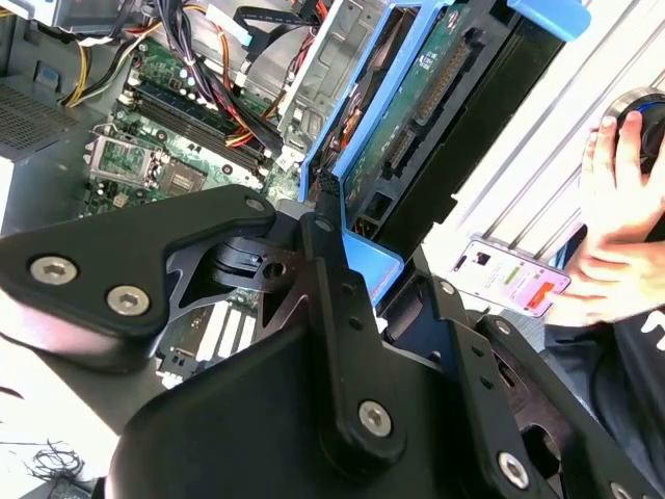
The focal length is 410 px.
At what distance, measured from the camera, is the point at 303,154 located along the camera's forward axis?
0.376 metres

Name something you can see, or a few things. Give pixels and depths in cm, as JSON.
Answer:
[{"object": "phone", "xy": [509, 280], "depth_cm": 53.8}]

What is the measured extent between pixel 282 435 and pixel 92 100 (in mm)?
469

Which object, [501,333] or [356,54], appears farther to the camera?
[356,54]

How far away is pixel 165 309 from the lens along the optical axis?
0.226ft

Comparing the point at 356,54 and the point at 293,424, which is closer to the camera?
the point at 293,424

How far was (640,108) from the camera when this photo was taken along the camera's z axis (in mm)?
410

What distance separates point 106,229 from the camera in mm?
78

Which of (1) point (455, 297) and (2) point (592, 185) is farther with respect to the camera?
(2) point (592, 185)

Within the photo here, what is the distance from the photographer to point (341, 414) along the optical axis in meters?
0.062

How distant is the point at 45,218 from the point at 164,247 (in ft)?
1.340

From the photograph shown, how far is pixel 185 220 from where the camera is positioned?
9.1cm

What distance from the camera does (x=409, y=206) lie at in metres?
0.131

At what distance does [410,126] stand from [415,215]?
0.091ft

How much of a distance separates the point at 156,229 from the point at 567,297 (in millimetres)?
592

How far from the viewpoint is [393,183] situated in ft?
0.432

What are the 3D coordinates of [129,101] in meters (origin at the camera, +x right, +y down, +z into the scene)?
(-0.196, -0.142, 0.398)

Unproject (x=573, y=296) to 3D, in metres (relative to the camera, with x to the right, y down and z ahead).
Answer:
(0.325, 0.066, 0.548)
